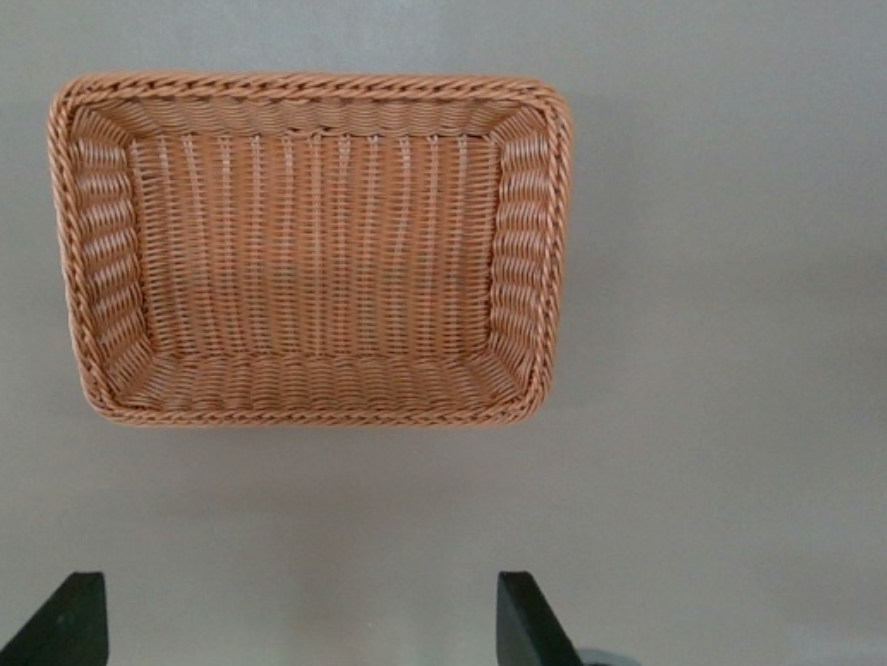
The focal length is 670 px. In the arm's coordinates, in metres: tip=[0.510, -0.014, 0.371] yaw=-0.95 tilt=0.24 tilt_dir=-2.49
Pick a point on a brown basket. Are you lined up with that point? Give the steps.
Brown basket: pixel (311, 249)
Where the gripper would land: (326, 260)
Error right in the picture: about -0.011 m
Error up in the picture: about 0.008 m
Picture right, in the arm's axes = (cos(yaw), sin(yaw)) = (cos(-0.95), sin(-0.95)) = (0.582, -0.813)
Picture up, in the arm's axes = (-sin(yaw), cos(yaw)) = (0.813, 0.582)
Move = error right * picture right + error up * picture up = -0.011 * (0.582, -0.813) + 0.008 * (0.813, 0.582) = (0.000, 0.014) m
Target = tip + move = (0.510, -0.014) + (0.000, 0.014) = (0.510, 0.000) m
Length of the move = sqrt(0.000^2 + 0.014^2) = 0.014 m
Lined up (within 0.02 m)? 0.014 < 0.02, so yes
